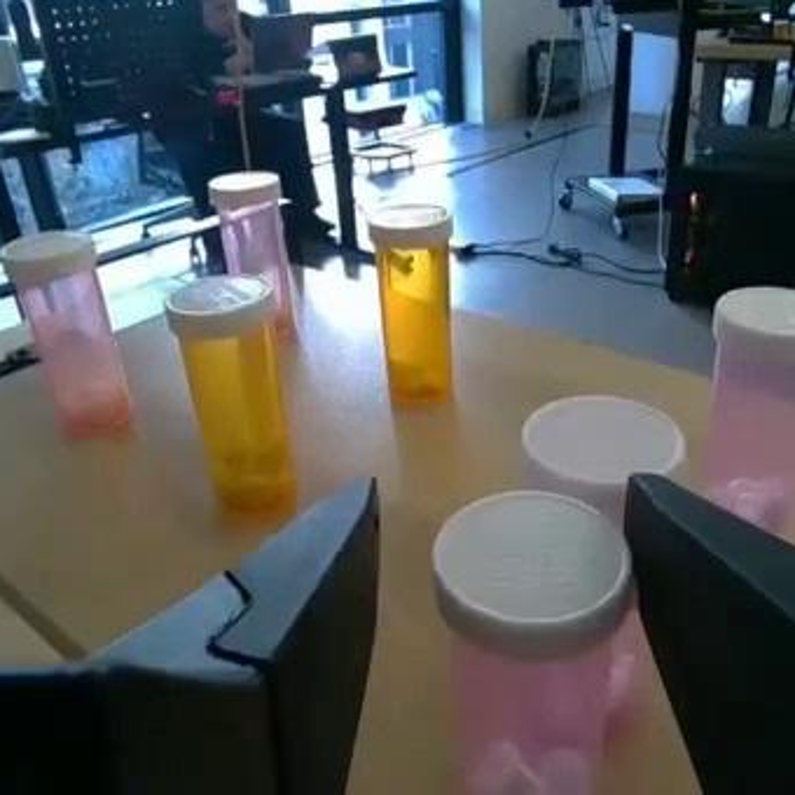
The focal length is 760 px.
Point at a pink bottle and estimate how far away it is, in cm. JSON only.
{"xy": [45, 258], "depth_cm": 21.9}
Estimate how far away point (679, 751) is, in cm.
14.0
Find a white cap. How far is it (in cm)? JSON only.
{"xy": [529, 550], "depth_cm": 10.0}
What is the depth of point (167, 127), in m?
2.143
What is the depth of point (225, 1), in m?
2.171
